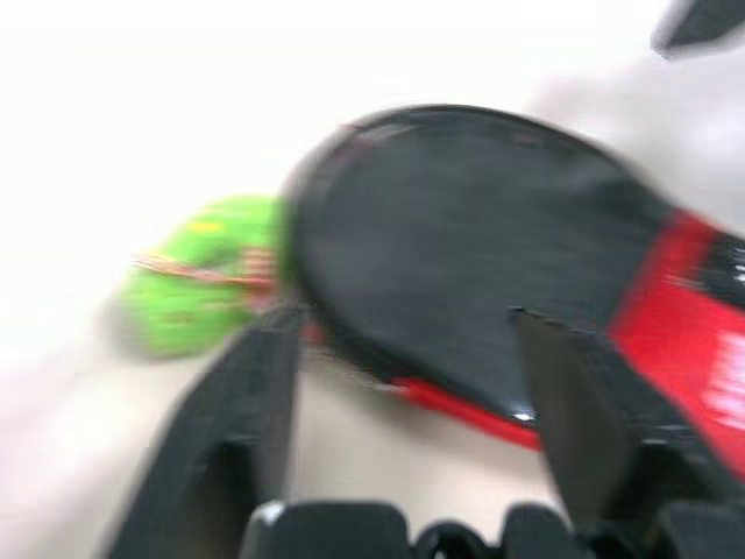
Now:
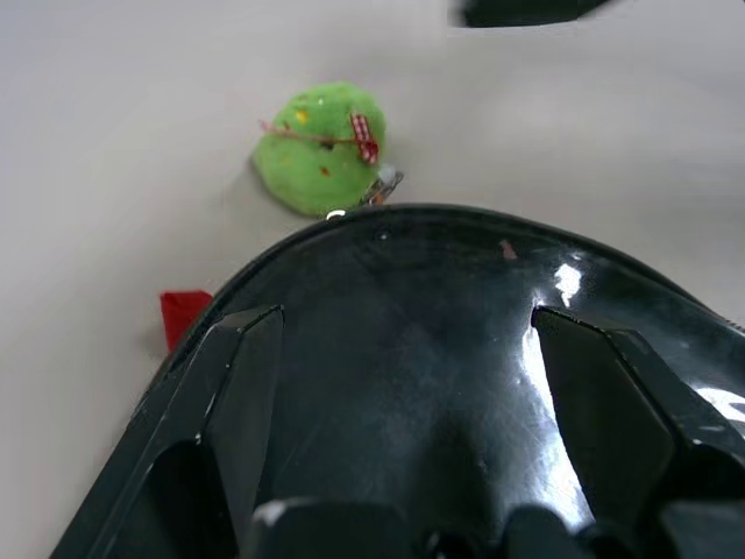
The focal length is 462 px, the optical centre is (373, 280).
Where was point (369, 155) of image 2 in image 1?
moved
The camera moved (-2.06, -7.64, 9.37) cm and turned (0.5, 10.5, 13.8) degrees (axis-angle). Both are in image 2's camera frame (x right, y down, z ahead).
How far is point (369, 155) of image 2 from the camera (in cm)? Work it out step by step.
Same point in image 1: it moved, so can't triangulate
Estimated depth ≈ 20.1 cm
